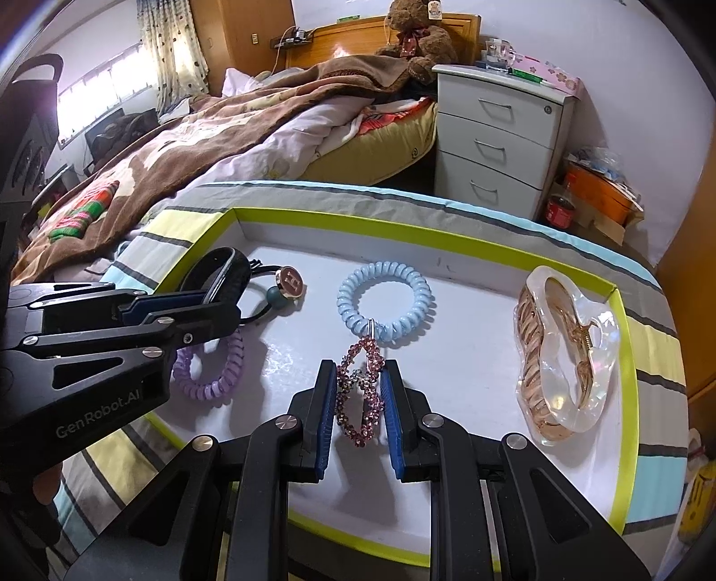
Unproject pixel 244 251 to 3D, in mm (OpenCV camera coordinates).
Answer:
(-88, -38, 203)

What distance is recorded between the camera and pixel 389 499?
0.317ft

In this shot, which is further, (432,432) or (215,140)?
(215,140)

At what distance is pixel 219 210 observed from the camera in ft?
0.83

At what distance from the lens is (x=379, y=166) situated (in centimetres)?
73.7

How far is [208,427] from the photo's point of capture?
0.397 feet

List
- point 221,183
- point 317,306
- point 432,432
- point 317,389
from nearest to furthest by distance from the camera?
point 432,432 < point 317,389 < point 317,306 < point 221,183

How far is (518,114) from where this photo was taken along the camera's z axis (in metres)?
0.53

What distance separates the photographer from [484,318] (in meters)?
0.15

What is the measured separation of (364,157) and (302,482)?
775 mm

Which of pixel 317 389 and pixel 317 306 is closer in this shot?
pixel 317 389

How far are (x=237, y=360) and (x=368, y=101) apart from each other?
871mm

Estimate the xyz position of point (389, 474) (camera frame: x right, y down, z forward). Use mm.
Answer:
(15, 77, 104)

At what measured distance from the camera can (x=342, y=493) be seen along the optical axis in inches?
3.94

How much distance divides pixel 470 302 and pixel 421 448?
0.11m

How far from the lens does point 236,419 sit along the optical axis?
0.407ft

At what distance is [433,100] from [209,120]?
3.152 feet

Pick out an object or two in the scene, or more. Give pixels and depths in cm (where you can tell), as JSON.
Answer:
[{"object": "light blue spiral hair tie", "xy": [384, 296]}, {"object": "purple spiral hair tie", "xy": [210, 371]}, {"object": "pink rhinestone hair clip", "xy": [361, 393], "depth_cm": 12.3}, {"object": "round gold-rimmed charm", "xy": [291, 281], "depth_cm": 16.4}, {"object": "shallow white tray", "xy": [470, 286], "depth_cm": 16.2}]
